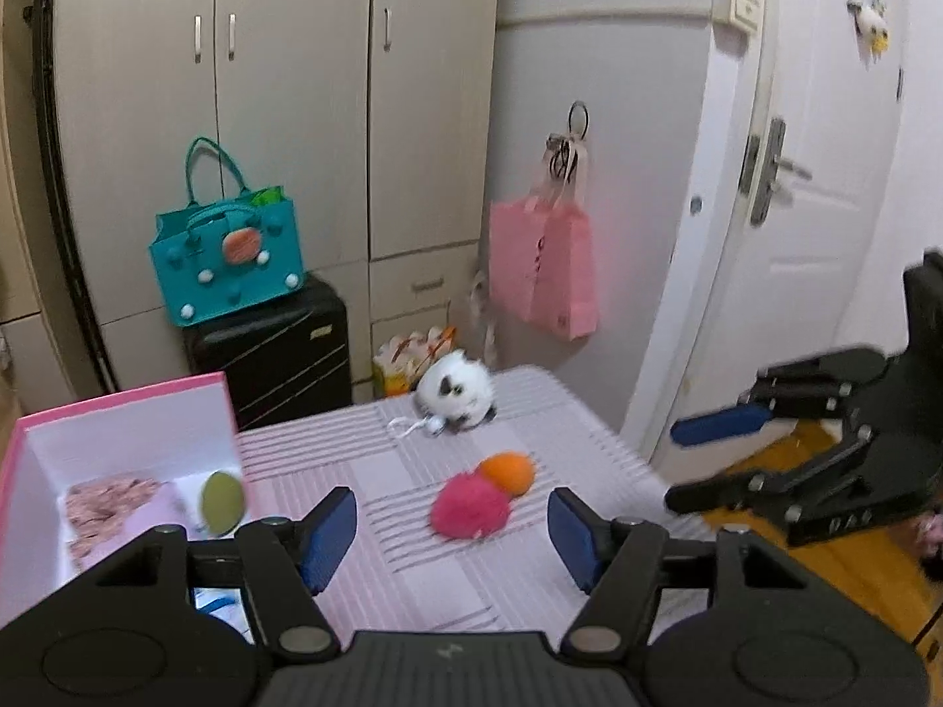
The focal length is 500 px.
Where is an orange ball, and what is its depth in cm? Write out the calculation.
Position in the image: (507, 472)
Edges: (492, 455), (531, 486)
Size in the image = √((531 - 492)² + (486 - 455)²) = 50 px
Real size ≈ 4.5 cm
Depth = focal length × real size / size in the image = 500 × 4.5 / 50 = 45.0 cm
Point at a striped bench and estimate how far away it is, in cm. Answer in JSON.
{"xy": [540, 437], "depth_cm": 51.8}
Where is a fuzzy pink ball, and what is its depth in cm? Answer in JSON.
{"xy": [469, 509], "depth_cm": 38.8}
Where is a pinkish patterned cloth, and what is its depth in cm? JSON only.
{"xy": [109, 506], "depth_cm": 34.2}
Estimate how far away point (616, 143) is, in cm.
86.1
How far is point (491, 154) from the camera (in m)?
1.26
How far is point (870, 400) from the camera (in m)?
0.18
